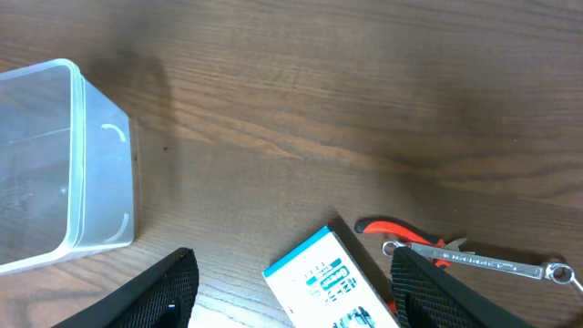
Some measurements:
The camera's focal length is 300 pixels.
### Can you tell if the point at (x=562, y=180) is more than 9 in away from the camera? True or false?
True.

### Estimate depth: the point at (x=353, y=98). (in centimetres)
33.9 cm.

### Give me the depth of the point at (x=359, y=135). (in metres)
0.325 m.

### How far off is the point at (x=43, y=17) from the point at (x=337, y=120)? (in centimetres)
46.2 cm.

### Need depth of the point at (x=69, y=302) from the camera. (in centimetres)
30.9 cm.

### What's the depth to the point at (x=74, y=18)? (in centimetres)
42.6 cm.

